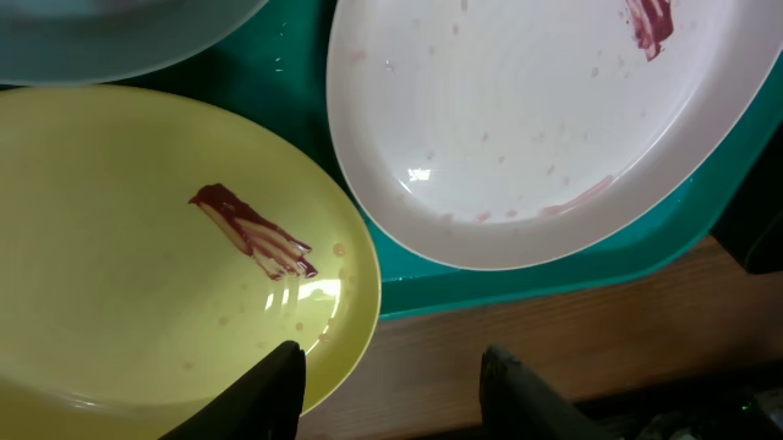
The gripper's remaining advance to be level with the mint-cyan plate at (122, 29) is 6.1cm.
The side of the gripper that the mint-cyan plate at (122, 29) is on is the left.
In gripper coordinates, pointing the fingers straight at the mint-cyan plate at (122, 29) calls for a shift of 8.1cm to the left and 7.2cm up.
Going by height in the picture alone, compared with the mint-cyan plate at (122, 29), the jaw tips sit lower.
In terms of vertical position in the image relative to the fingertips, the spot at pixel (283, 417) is further down.
